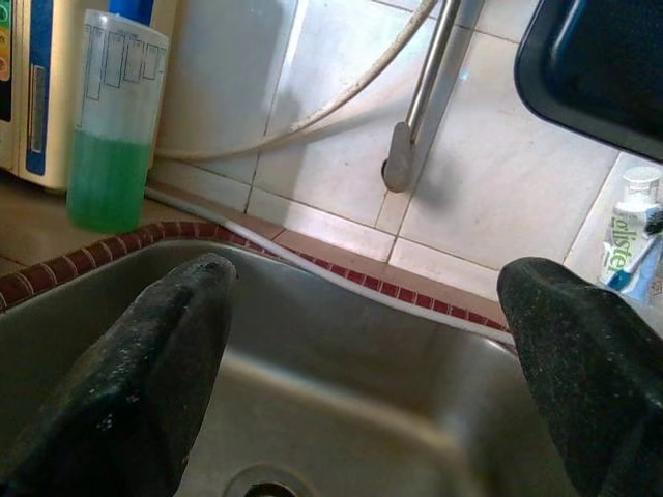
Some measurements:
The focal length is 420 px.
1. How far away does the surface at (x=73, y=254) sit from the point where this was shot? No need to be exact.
0.31 metres
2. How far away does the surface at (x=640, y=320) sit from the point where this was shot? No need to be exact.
0.07 metres
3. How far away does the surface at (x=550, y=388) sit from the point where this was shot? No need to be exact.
0.08 metres
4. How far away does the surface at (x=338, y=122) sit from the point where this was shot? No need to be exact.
0.48 metres
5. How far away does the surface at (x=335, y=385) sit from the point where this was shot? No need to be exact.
0.46 metres
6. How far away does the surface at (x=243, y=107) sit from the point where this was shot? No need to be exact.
0.50 metres
